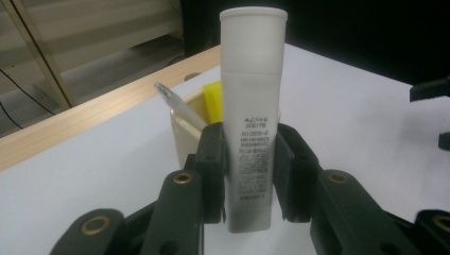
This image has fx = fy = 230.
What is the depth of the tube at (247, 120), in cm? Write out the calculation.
Real size ≈ 2.1 cm
Edge pixels: (224, 120), (278, 120)
Size in the image = 278 - 224 = 54 px
Distance from the camera = focal length × real size / size in the image = 230 × 2.1 / 54 = 8.9 cm
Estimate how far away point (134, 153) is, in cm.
30.9
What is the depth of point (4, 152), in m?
0.333
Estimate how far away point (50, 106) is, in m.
1.428
